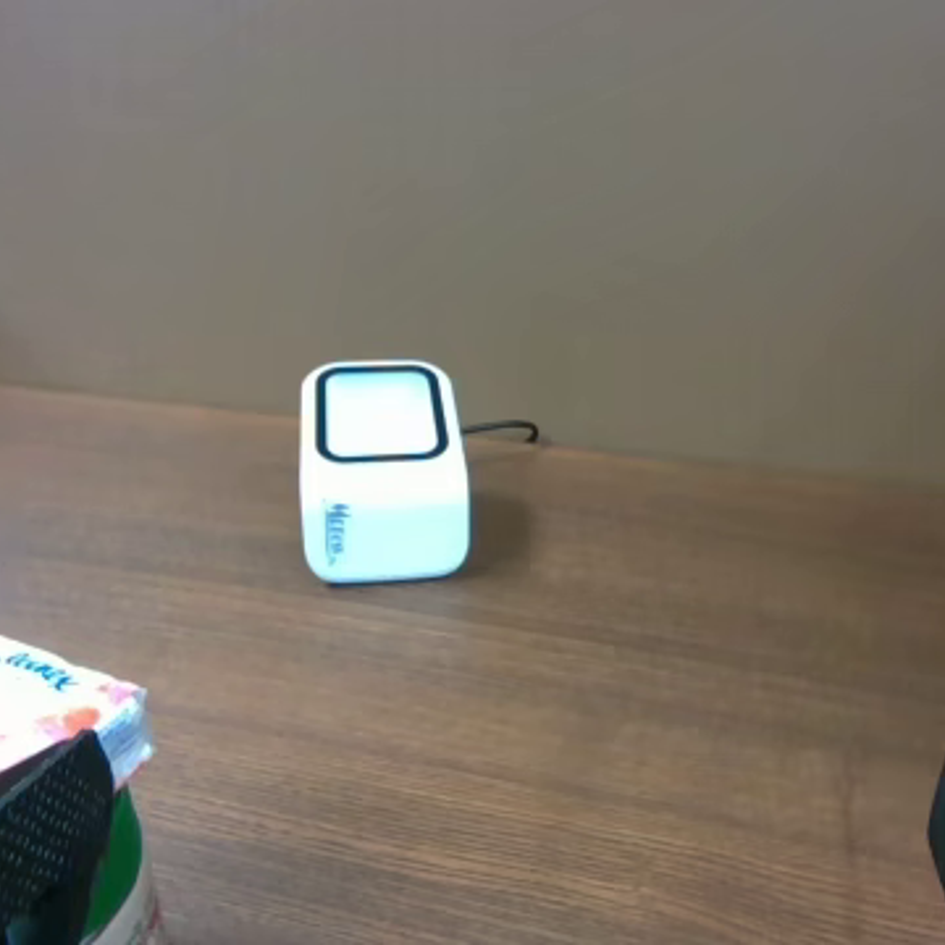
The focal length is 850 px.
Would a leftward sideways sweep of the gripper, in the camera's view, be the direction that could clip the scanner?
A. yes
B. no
A.
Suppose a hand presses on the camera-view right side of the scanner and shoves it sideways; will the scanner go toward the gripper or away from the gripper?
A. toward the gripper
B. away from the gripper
B.
